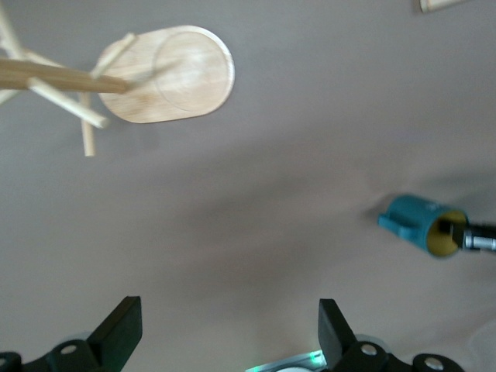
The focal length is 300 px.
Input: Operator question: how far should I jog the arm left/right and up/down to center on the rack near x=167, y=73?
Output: Left: 0.122 m; up: 0.217 m.
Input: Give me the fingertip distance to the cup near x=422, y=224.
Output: About 0.397 m.
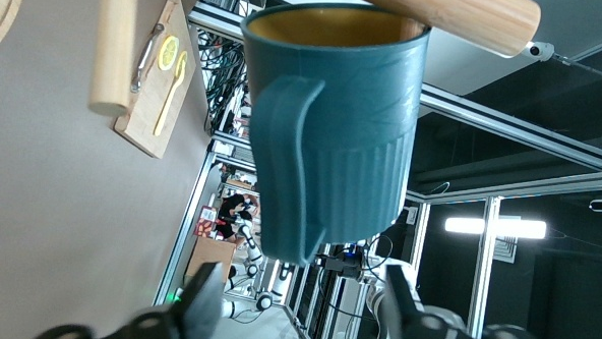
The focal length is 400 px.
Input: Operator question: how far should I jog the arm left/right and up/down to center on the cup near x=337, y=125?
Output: Right: 0.014 m; up: 0.065 m.
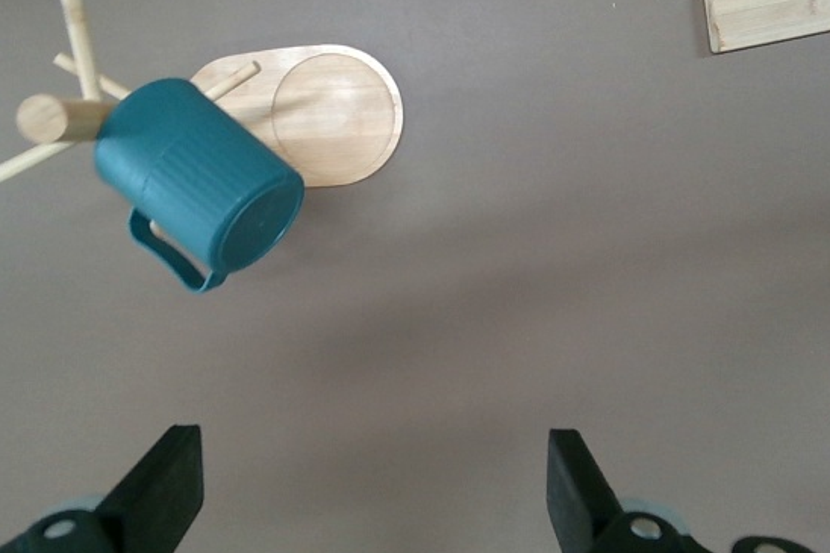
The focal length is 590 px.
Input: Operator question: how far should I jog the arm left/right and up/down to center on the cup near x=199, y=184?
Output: Left: 0.107 m; up: 0.066 m.
